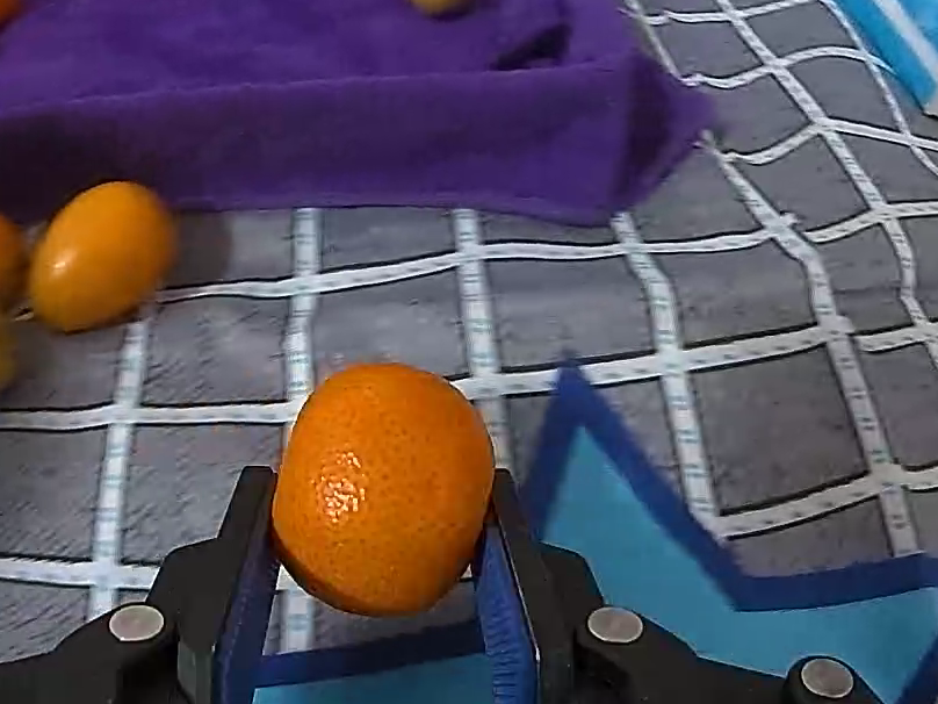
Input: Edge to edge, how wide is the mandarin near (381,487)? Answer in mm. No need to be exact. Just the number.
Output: 31
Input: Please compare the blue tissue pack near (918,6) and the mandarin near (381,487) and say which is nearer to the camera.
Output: mandarin
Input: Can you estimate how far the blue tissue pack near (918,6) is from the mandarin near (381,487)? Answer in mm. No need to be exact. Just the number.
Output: 253
